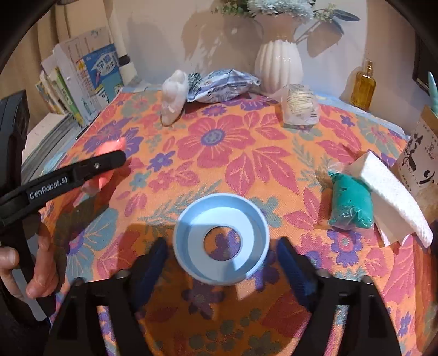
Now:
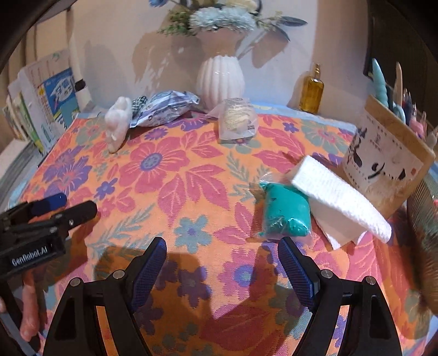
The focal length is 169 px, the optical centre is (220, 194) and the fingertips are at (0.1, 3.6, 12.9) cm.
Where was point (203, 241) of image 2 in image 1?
[273, 223]
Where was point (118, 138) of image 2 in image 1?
[175, 111]
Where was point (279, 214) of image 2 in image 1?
[349, 203]
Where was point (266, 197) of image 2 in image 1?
[334, 186]
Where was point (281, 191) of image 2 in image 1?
[350, 182]
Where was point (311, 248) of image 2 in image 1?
[366, 241]
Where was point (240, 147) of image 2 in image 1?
[303, 134]
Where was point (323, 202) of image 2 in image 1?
[384, 199]
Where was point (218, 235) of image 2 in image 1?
[288, 218]
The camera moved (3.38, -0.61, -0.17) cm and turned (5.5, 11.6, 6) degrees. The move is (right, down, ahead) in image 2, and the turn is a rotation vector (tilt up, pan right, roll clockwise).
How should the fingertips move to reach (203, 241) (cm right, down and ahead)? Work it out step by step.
Match in image 1: (273, 223)
Lens distortion: too large to triangulate
Estimated depth ≈ 13.7 cm
Right of the camera ≈ -1.5 cm
Down from the camera ≈ 3.9 cm
Offset = (right, down, depth) − fingertips = (-1.5, 3.9, 13.7) − (0.1, 3.6, 12.9) = (-1.6, 0.3, 0.8) cm
Between the fingers? maybe
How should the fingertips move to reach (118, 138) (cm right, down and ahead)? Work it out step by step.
Match in image 1: (175, 111)
Lens distortion: too large to triangulate
Estimated depth ≈ 20.9 cm
Right of the camera ≈ -15.3 cm
Down from the camera ≈ -8.3 cm
Offset = (right, down, depth) − fingertips = (-15.3, -8.3, 20.9) − (0.1, 3.6, 12.9) = (-15.4, -11.9, 8.0) cm
Between the fingers? no
